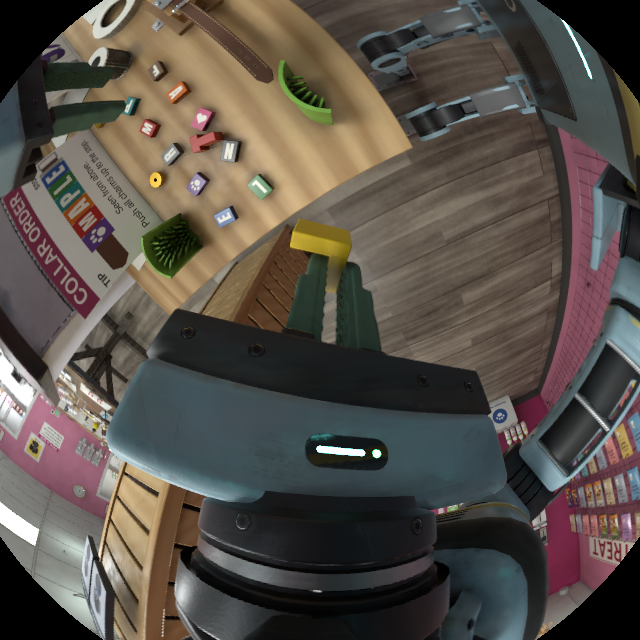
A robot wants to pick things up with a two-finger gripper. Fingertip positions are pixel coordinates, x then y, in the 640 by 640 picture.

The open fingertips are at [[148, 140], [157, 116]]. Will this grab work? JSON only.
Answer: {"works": true}

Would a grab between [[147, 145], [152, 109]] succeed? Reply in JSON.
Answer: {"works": true}

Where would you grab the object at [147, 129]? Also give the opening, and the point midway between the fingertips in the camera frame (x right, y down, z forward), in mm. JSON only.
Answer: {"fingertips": [[146, 140], [158, 115]], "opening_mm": 44, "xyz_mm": [-249, -285, 194]}

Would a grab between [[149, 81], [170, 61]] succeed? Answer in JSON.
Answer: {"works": true}

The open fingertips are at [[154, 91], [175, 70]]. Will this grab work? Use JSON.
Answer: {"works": false, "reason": "misses"}

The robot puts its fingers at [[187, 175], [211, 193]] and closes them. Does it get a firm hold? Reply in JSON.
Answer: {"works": true}

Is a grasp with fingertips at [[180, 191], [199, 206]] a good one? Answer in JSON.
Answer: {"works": false, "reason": "misses"}

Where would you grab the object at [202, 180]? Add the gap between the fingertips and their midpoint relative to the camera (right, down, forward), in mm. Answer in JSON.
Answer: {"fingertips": [[189, 175], [209, 192]], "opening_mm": 44, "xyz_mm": [-174, -197, 265]}

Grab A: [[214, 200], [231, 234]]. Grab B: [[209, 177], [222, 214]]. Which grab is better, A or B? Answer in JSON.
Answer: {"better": "A", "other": "finger_hits_object"}

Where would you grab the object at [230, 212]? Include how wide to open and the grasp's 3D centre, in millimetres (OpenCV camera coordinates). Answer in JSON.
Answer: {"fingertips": [[220, 203], [234, 228]], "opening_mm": 44, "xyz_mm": [-136, -153, 300]}

